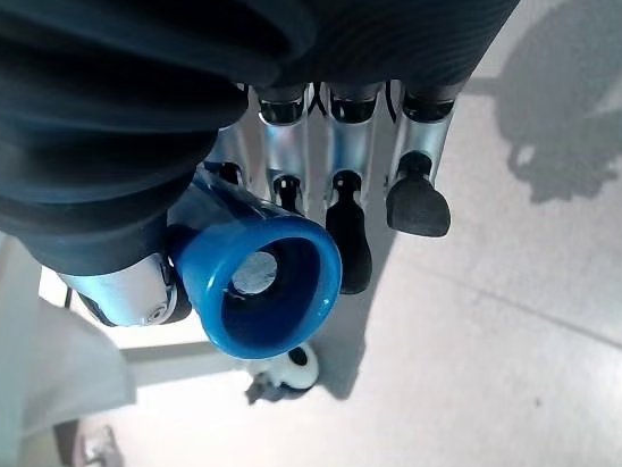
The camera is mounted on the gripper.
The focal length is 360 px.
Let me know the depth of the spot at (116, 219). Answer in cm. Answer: 6.9 cm
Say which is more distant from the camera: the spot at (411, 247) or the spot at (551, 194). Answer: The spot at (411, 247)
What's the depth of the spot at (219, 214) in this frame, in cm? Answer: 9.2 cm
